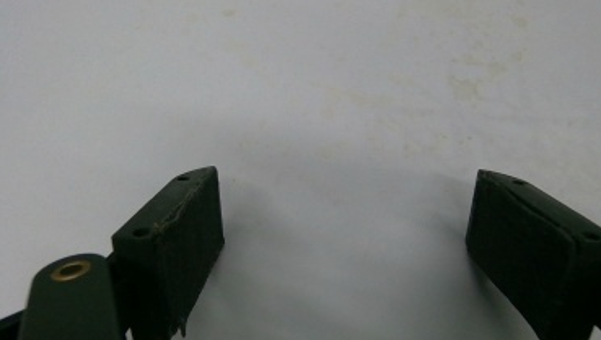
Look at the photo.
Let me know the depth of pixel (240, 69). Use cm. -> 14.3 centimeters
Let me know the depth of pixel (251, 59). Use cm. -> 14.6 centimeters
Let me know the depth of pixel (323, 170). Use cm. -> 12.1 centimeters
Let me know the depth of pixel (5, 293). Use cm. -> 10.3 centimeters
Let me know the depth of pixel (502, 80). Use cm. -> 13.9 centimeters
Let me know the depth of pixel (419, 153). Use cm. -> 12.4 centimeters
